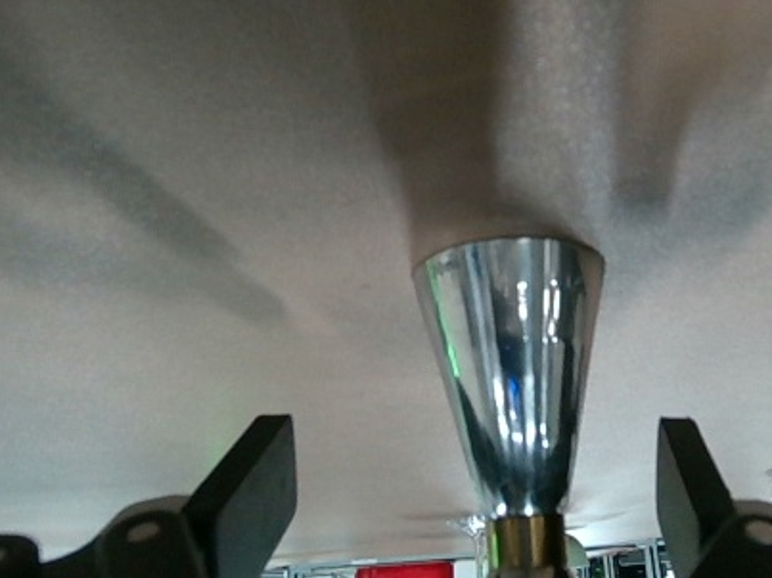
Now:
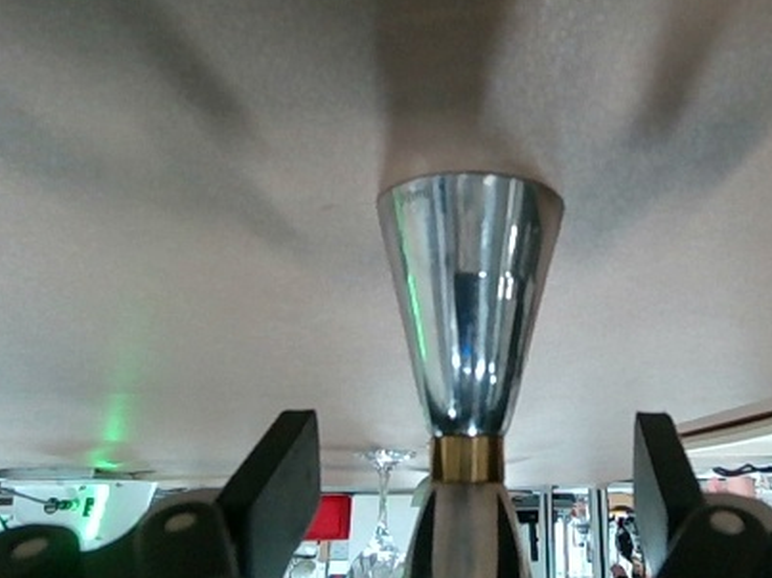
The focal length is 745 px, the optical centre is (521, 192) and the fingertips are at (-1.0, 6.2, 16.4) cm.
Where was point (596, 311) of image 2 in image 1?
[663, 361]
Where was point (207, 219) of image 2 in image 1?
[249, 309]
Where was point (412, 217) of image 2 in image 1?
[447, 288]
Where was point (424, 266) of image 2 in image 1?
[463, 338]
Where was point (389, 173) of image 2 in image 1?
[418, 246]
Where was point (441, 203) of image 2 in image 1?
[476, 272]
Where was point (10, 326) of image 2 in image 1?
[88, 426]
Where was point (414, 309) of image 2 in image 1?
[458, 382]
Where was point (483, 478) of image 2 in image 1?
[543, 561]
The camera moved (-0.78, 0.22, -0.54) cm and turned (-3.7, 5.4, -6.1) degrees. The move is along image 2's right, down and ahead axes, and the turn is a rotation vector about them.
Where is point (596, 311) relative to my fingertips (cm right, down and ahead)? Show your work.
Match in image 1: (663, 361)
Lens distortion: small
Without the rotation = (663, 361) rotated by (3.7, -5.4, 6.1) degrees = (574, 319)
Shift in x = 574 - 596 = -22 px
Pixels from centre = 574 - 521 = 53 px
Depth = (focal length · move right - pixels from centre · move ahead) / shift = (745 · (-0.78) - 53 · (-0.54)) / (-22) = (-581.1 - (-28.62)) / (-22) = -552.48 / (-22) = 25.1 cm
Right of the camera = (x - centre x) · depth / focal length = (596 - 521) · 25.1 / 745 = 2.5 cm
Down from the camera = (y - centre y) · depth / focal length = (311 - 192) · 25.1 / 745 = 4.0 cm
Offset = (right, down, depth) - fingertips = (2.5, 4.0, 25.1) - (-1.0, 6.2, 16.4) = (3.5, -2.2, 8.7) cm
If I closed now, would that point be between the fingertips? no
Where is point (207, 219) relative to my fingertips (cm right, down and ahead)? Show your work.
Match in image 1: (249, 309)
Lens distortion: small
Without the rotation = (249, 309) rotated by (3.7, -5.4, 6.1) degrees = (160, 230)
Shift in x = 160 - 207 = -47 px
Pixels from centre = 160 - 521 = -361 px
Depth = (focal length · move right - pixels from centre · move ahead) / shift = (745 · (-0.78) - (-361) · (-0.54)) / (-47) = (-581.1 - 194.94) / (-47) = -776.04 / (-47) = 16.5 cm
Right of the camera = (x - centre x) · depth / focal length = (207 - 521) · 16.5 / 745 = -7.0 cm
Down from the camera = (y - centre y) · depth / focal length = (219 - 192) · 16.5 / 745 = 0.6 cm
Offset = (right, down, depth) - fingertips = (-7.0, 0.6, 16.5) - (-1.0, 6.2, 16.4) = (-6.0, -5.6, 0.1) cm
If I closed now, would that point be between the fingertips? no
